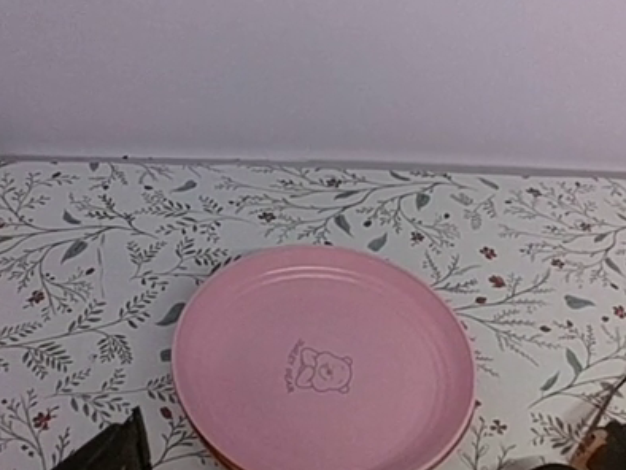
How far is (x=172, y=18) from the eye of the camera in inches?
19.32

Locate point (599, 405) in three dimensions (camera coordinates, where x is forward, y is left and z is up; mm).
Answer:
(368, -219, -138)

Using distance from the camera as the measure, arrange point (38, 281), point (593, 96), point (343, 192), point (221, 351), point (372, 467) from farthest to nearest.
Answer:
1. point (593, 96)
2. point (343, 192)
3. point (38, 281)
4. point (221, 351)
5. point (372, 467)

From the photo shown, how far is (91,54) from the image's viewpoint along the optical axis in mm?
503

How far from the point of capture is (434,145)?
2.050 feet

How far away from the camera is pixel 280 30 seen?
1.687 ft

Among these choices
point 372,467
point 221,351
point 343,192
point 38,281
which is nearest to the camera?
point 372,467

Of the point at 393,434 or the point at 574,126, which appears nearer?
the point at 393,434

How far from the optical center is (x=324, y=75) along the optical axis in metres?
0.551

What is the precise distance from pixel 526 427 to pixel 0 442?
35.9 cm

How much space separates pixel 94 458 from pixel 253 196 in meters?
0.455

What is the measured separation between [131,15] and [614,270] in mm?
551

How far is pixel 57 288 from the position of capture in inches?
16.14

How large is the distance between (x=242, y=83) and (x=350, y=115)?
12.5cm

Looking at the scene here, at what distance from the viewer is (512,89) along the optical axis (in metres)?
0.588

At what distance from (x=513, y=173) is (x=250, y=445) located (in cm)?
48.5

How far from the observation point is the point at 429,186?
0.581 metres

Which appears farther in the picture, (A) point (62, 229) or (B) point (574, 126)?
(B) point (574, 126)

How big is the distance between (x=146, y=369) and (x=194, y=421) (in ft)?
0.275

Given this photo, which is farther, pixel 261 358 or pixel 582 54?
pixel 582 54

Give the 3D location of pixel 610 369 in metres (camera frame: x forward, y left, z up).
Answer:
(0.397, -0.246, -0.118)

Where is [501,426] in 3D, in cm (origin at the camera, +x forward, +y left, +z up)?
(35.3, -13.0, -13.8)

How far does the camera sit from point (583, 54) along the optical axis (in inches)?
22.25
